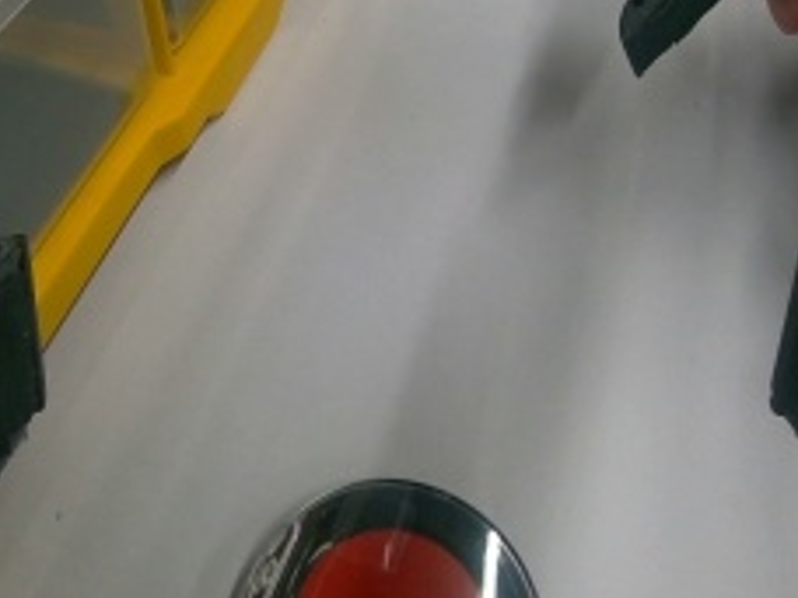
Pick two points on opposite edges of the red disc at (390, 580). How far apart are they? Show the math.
Physical size ≈ 3.4 cm
Edge pixels: (306, 580), (470, 580)
Size in pixels = 470 − 306 = 164 px
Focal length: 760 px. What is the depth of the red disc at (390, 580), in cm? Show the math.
Distance from the camera = focal length × physical size ÷ size in pixels = 760 × 3.4 ÷ 164 = 15.8 cm
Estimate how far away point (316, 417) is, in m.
0.186
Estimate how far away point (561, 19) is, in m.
0.284
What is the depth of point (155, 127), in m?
0.213
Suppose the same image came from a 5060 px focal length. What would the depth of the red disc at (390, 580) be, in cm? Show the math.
Distance from the camera = focal length × physical size ÷ size in pixels = 5060 × 3.4 ÷ 164 = 104.9 cm
